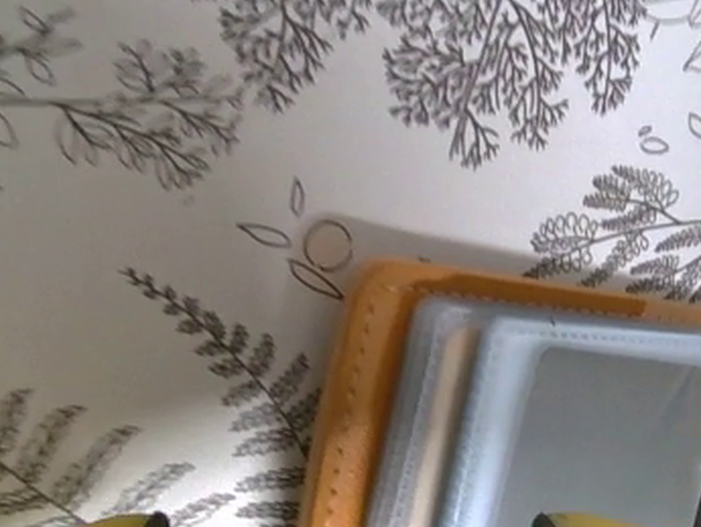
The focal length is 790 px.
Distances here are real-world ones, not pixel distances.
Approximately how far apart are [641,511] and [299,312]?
68 mm

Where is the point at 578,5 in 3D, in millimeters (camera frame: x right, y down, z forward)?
(36, -40, 124)

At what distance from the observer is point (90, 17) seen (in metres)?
0.095

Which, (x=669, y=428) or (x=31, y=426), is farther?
(x=669, y=428)

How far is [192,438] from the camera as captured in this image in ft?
0.361

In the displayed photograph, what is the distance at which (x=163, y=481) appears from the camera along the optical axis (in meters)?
0.109

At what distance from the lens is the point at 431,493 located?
0.374 feet

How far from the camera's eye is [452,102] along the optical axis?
118 mm

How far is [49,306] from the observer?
0.099m

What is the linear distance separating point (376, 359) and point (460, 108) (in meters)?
0.039

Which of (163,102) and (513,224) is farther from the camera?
(513,224)

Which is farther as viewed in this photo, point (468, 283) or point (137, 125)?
point (468, 283)

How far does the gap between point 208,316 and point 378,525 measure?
3.9 cm

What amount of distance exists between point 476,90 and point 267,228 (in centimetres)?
3.8

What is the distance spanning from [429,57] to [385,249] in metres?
0.028

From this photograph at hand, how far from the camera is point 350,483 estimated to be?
11.4 cm

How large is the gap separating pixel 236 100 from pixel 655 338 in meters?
0.075

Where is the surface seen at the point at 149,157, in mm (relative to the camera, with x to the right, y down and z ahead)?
(-26, -14, 101)

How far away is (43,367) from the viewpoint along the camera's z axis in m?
0.100

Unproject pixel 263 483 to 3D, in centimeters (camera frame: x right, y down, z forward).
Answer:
(-1.3, 3.2, 11.6)

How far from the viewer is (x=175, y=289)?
0.105m
